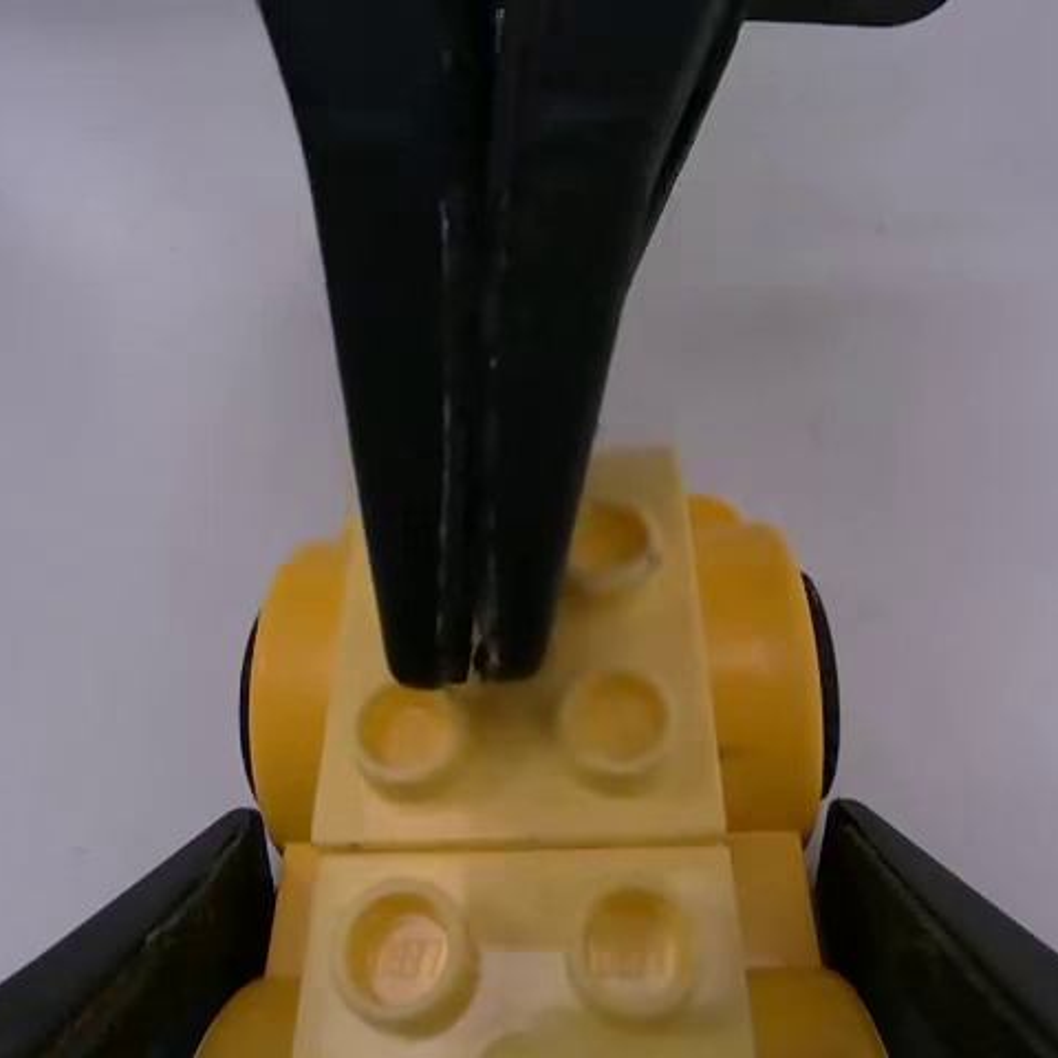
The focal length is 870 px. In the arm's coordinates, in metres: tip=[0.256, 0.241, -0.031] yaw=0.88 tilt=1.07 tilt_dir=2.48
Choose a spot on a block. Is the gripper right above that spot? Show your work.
Block: pixel (580, 953)
Spot straight below the gripper: (549, 856)
Offset right in the image ≈ 0.004 m
Offset up in the image ≈ -0.015 m
Image right, in the arm's axes = (cos(yaw), sin(yaw)) = (cos(0.88), sin(0.88)) = (0.637, 0.771)
Image up, in the arm's axes = (-sin(yaw), cos(yaw)) = (-0.771, 0.637)
Move = offset right × image right + offset up × image up = 0.004 × (0.637, 0.771) + (-0.015) × (-0.771, 0.637) = (0.014, -0.006) m
Target = tip + move = (0.256, 0.241) + (0.014, -0.006) = (0.270, 0.235) m
Length of the move = √(0.014² + (-0.006)²) = 0.015 m
Lined up (within 0.02 m)? 0.015 < 0.02, so yes
